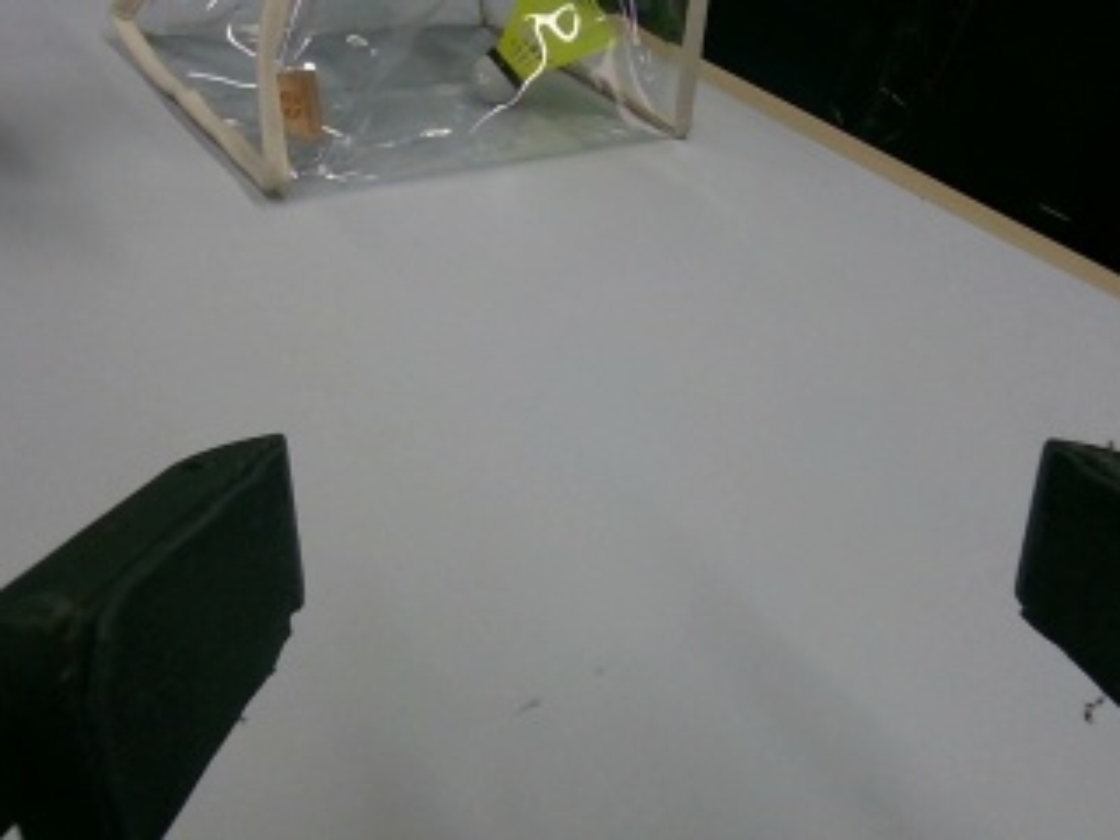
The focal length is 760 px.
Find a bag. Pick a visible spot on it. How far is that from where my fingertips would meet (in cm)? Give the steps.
Where the fingertips would meet: pixel (654, 463), depth ~ 11.2 cm
Bag: pixel (376, 89), depth ~ 42.1 cm
Ahead = object depth - fingertip depth = 42.1 - 11.2 = 30.9 cm
Right of the fingertips ~ -13.0 cm
Down from the fingertips ~ -19.0 cm
Straight-line distance = sqrt(ahead**2 + right**2 + down**2) = sqrt(30.9**2 + (-13.0)**2 + (-19.0)**2) = 38.5 cm
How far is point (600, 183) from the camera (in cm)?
38.6
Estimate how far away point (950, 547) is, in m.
0.236
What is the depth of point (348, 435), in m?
0.227
